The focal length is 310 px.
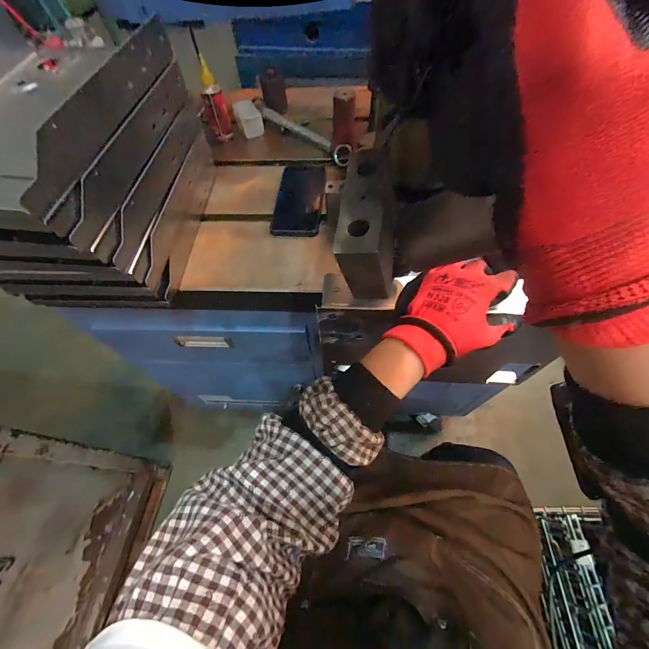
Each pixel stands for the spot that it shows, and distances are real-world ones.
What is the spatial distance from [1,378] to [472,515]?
1.693 meters

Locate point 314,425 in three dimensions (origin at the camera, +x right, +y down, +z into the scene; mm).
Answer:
(-8, 85, 259)

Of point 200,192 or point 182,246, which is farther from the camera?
point 200,192

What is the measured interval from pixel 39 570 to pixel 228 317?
65.6 cm

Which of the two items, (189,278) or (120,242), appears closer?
(120,242)

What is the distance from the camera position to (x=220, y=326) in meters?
0.526

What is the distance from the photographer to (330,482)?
24.1 cm

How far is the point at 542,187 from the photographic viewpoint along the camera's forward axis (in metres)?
0.083

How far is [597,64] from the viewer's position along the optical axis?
0.063 meters

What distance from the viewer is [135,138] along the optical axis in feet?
1.179

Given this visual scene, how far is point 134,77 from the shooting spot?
348 millimetres

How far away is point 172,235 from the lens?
433 millimetres

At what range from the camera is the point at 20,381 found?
1.268 meters

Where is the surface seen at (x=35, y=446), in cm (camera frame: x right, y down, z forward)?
(-52.0, 21.9, 55.6)

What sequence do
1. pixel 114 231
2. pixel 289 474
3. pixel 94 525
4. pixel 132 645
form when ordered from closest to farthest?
pixel 132 645 < pixel 289 474 < pixel 114 231 < pixel 94 525

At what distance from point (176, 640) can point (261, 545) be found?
0.193 ft

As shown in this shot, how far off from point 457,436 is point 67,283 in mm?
1117

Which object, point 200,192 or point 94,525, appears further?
point 94,525

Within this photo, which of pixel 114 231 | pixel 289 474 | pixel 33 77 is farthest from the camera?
pixel 33 77

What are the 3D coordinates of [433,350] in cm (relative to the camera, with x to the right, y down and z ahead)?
(9.4, 2.3, 26.7)

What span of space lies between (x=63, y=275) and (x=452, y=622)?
23.07 inches

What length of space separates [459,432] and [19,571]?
114.0 centimetres

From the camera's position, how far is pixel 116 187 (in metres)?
0.336
